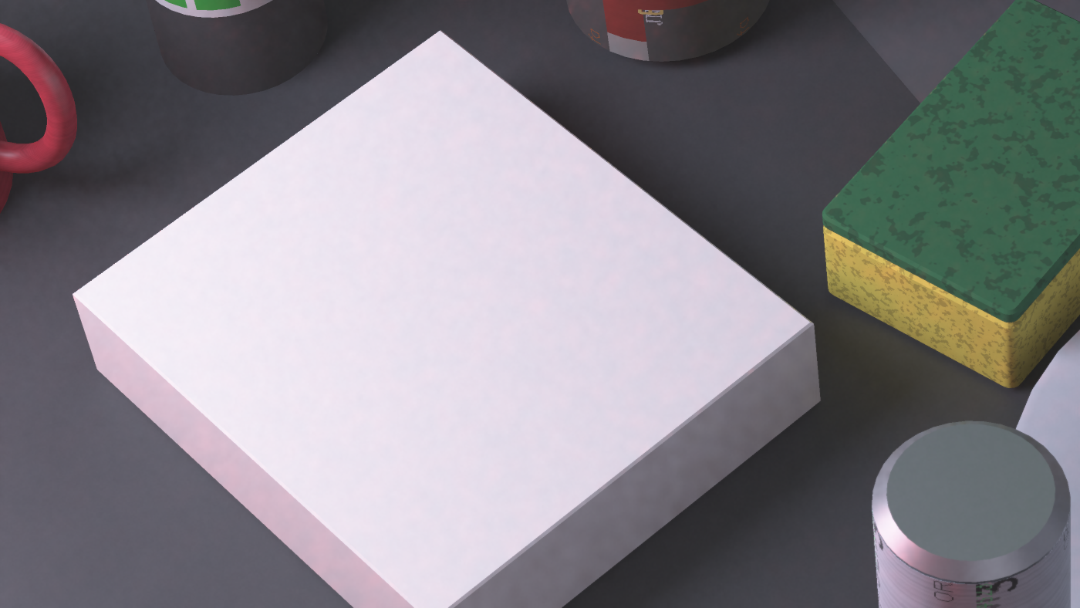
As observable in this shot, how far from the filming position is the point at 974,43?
4.247 ft

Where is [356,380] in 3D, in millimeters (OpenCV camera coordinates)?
(-57, 24, 1180)

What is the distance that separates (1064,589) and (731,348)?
0.573 ft

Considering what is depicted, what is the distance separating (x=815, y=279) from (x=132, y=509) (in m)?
0.23

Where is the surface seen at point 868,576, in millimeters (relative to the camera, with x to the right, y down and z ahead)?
(101, 84, 1164)

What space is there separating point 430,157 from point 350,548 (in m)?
0.15

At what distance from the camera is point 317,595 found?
1182mm

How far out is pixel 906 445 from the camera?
3.377 feet

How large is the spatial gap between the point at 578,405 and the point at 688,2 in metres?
0.18

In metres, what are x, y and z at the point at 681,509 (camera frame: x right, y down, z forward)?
(0.044, 0.064, 1.185)

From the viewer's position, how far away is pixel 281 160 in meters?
1.24

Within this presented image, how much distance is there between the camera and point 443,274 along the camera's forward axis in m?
1.20

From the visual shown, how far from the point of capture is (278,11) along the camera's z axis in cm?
129.3

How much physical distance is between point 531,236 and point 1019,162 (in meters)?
0.16

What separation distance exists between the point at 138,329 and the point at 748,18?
0.801ft

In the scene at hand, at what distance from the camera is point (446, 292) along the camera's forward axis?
3.931 ft

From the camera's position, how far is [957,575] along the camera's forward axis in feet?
3.29

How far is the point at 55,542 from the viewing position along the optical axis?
3.955 ft
